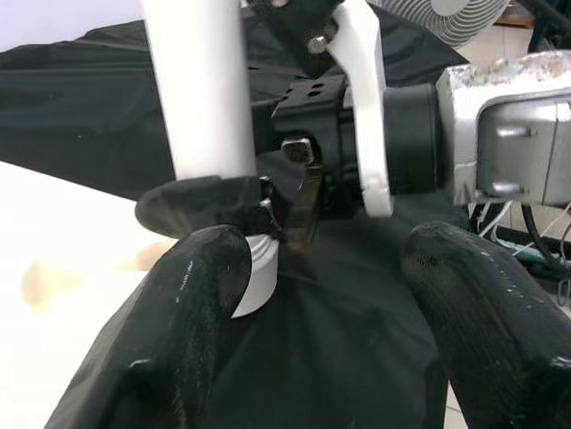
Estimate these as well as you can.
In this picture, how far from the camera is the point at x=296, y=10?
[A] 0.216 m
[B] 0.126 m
[B] 0.126 m
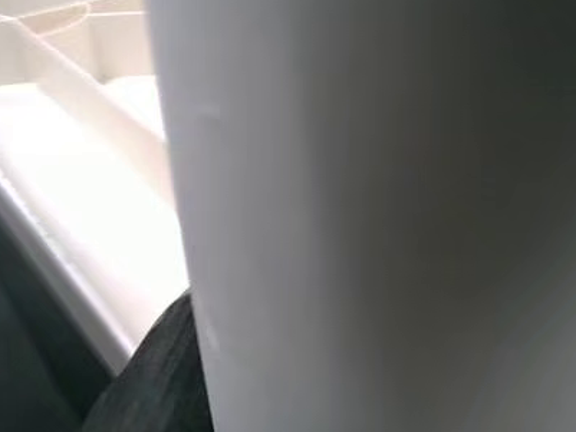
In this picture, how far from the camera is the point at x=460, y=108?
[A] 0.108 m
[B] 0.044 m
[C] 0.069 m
[B] 0.044 m
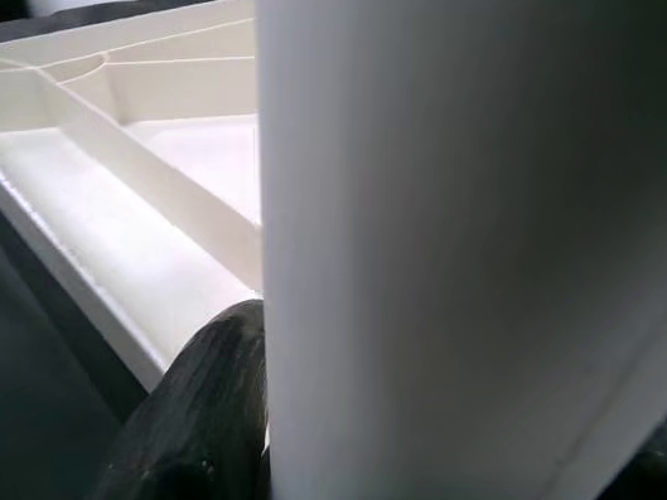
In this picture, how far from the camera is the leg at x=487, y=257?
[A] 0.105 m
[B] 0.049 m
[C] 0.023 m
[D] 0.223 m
[B] 0.049 m
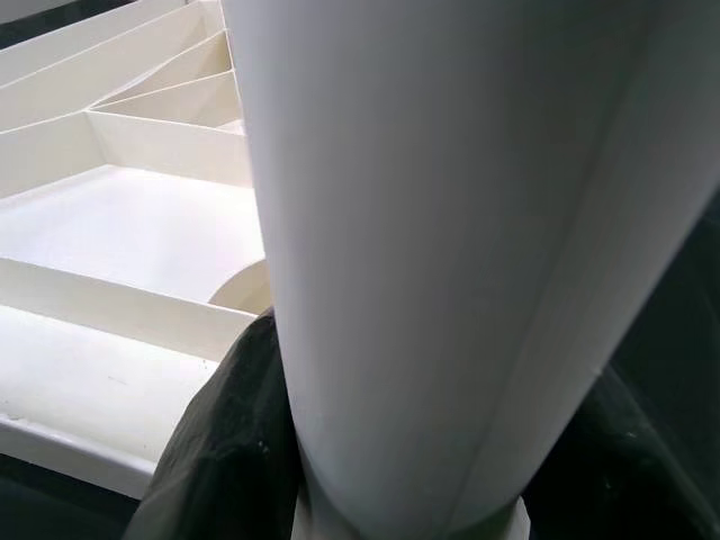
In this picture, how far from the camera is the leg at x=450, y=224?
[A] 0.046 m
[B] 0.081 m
[A] 0.046 m
